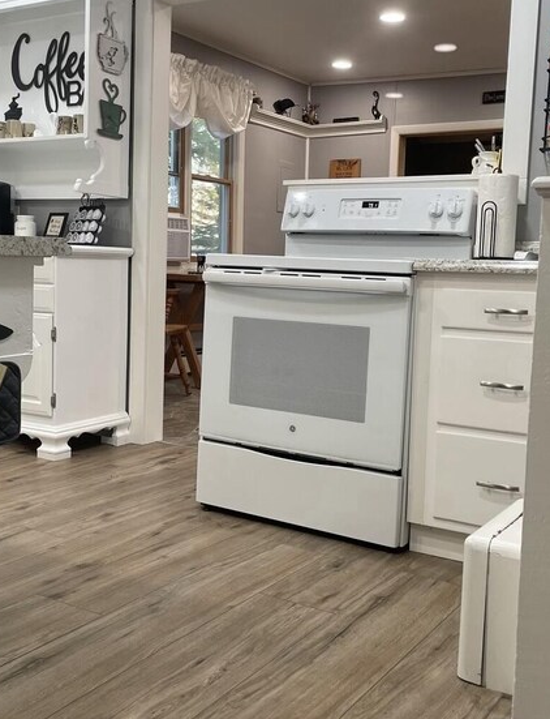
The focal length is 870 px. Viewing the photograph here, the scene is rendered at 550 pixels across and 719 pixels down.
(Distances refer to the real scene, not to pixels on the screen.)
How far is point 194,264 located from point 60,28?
2.76 meters

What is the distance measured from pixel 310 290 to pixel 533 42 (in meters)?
1.19

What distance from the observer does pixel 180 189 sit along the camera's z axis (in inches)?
264

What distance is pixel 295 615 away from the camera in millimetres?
2201

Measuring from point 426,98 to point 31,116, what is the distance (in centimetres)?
450

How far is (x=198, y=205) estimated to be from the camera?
702cm

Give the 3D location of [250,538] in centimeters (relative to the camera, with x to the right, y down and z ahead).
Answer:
(-8, 57, 279)

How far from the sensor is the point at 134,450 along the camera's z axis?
157 inches

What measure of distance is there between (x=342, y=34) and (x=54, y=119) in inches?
118

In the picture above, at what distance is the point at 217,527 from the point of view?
114 inches

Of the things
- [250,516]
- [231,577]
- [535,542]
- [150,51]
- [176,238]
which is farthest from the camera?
[176,238]

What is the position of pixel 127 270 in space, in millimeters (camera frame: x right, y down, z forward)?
(-696, -417, 4051)

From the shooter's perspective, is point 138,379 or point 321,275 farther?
point 138,379

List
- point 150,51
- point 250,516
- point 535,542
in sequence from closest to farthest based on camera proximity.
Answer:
1. point 535,542
2. point 250,516
3. point 150,51

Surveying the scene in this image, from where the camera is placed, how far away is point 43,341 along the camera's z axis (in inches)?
145

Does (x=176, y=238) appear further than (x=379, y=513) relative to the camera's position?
Yes

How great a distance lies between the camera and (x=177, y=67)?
242 inches

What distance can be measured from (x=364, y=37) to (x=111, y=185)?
10.8 feet

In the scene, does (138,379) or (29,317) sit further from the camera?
(138,379)

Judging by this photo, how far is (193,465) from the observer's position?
3.74 m

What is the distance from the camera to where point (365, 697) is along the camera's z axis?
1802mm

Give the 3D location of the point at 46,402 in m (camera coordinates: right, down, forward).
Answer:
(-0.98, 0.19, 3.70)

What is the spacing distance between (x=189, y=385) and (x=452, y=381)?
3.59 m
